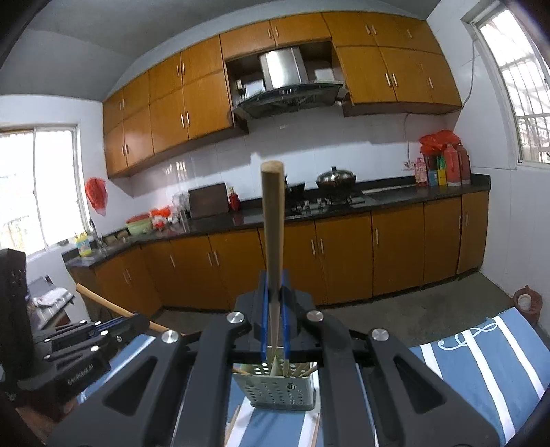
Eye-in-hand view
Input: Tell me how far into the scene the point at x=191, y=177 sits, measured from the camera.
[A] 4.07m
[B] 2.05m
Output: B
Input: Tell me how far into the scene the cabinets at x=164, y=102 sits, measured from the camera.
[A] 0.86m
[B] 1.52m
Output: B
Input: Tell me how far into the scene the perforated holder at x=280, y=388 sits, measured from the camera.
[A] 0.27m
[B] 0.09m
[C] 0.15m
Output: A
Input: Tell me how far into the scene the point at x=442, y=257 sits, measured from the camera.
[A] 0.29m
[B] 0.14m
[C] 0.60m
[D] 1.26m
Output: D
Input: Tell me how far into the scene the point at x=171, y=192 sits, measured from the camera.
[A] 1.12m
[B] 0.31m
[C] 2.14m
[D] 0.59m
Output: C
